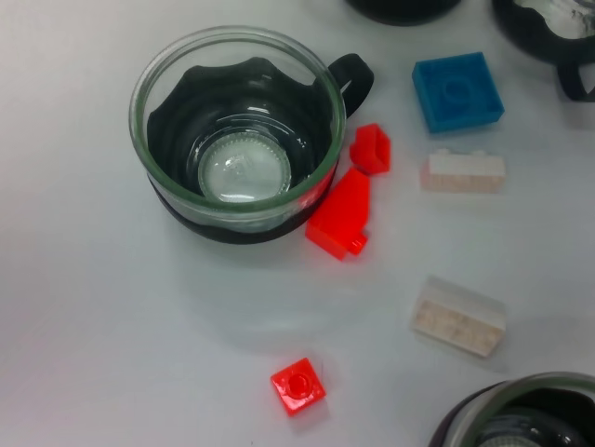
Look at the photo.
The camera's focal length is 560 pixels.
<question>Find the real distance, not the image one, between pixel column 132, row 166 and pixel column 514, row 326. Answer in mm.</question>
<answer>168 millimeters</answer>
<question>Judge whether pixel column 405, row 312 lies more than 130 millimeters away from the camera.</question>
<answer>Yes</answer>
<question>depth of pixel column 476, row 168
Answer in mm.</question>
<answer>235 millimeters</answer>
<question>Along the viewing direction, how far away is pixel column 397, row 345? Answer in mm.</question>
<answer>216 millimeters</answer>
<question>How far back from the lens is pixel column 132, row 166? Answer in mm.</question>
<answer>238 millimeters</answer>
